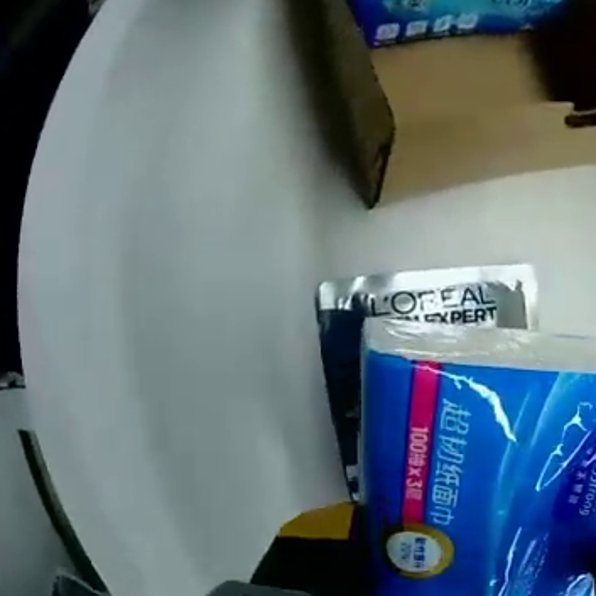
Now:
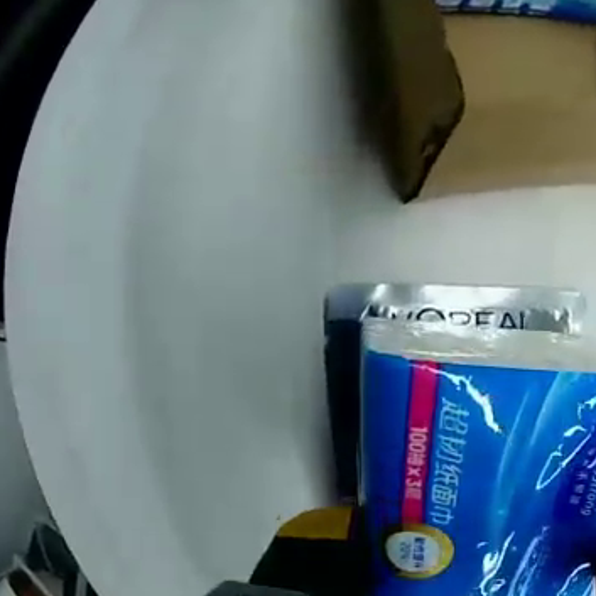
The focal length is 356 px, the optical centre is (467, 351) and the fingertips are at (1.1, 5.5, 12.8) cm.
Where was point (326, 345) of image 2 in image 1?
[320, 340]
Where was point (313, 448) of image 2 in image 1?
[312, 446]
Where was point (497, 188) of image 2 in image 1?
[446, 185]
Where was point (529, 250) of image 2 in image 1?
[484, 234]
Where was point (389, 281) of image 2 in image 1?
[366, 273]
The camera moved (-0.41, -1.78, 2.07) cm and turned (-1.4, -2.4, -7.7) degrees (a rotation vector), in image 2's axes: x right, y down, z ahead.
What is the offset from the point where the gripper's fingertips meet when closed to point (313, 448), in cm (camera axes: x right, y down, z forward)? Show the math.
Same point in image 1: (312, 446)
Lens distortion: too large to triangulate
Estimated depth ≈ 14.5 cm
Right of the camera ≈ -6.9 cm
Down from the camera ≈ 4.4 cm
Offset = (right, down, depth) − fingertips = (-6.9, 4.4, 14.5) − (1.1, 5.5, 12.8) = (-8.0, -1.1, 1.7) cm
Is that point where the fingertips would close? no
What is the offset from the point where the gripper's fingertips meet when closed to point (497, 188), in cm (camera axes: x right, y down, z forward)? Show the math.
Same point in image 1: (446, 185)
Lens distortion: too large to triangulate
Estimated depth ≈ 13.7 cm
Right of the camera ≈ 1.2 cm
Down from the camera ≈ -6.8 cm
Offset = (right, down, depth) − fingertips = (1.2, -6.8, 13.7) − (1.1, 5.5, 12.8) = (0.1, -12.3, 0.9) cm
Is that point where the fingertips would close? no
